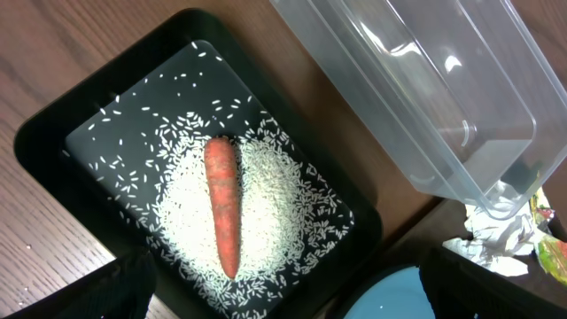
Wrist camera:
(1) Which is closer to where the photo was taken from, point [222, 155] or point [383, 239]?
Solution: point [222, 155]
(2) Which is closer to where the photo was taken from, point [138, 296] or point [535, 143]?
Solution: point [138, 296]
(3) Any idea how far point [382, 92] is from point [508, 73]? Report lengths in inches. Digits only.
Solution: 5.5
